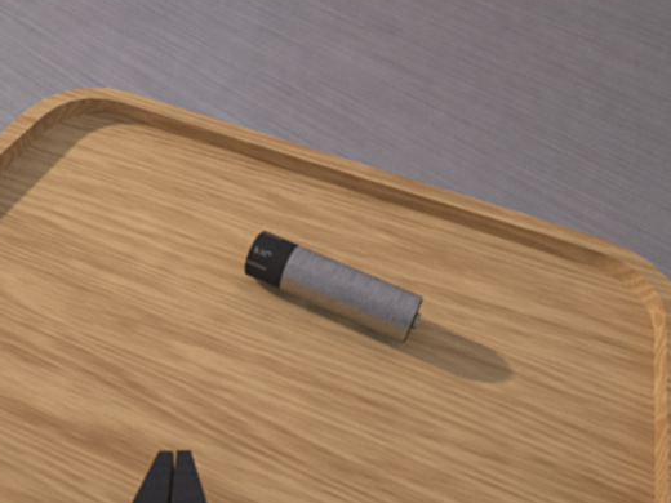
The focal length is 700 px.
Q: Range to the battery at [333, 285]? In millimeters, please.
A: Estimated at 196 millimeters.
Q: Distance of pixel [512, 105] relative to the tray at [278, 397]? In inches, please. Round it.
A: Somewhere around 7 inches.
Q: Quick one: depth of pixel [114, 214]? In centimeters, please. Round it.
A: That's 22 centimeters.
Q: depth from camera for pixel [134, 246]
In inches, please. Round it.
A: Pixel [134, 246] sits about 8 inches away.
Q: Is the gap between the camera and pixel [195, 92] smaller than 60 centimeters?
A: Yep.
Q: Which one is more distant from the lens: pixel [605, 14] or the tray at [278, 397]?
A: That would be pixel [605, 14].
